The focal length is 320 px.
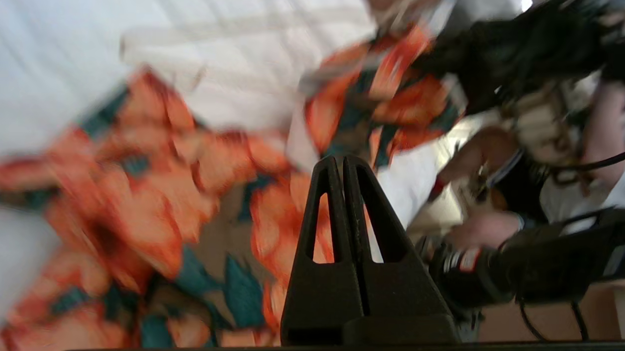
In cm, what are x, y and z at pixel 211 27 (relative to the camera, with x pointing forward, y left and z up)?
(34.3, 10.8, 15.7)

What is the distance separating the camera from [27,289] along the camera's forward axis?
0.19 m

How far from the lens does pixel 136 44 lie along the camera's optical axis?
0.915ft

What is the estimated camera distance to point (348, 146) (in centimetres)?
33.3

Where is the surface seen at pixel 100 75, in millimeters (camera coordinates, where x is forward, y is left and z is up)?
(253, 168, 79)

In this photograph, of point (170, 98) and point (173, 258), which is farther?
point (170, 98)

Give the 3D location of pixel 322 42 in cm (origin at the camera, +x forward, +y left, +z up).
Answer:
(46.0, -1.3, 18.8)

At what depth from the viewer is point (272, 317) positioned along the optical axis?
0.777 ft

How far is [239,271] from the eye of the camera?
232 millimetres

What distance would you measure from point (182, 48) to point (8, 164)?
175 millimetres

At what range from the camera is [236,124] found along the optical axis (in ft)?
1.05

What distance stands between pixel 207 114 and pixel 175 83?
1.51 inches

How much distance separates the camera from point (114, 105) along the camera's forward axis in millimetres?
254

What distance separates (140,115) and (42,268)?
0.13 m

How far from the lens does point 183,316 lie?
0.730ft

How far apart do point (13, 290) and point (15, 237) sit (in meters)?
0.03

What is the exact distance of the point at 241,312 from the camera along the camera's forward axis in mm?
226

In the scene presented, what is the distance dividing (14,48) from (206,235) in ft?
0.60

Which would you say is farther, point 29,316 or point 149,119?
point 149,119

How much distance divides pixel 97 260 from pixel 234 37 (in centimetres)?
26.3
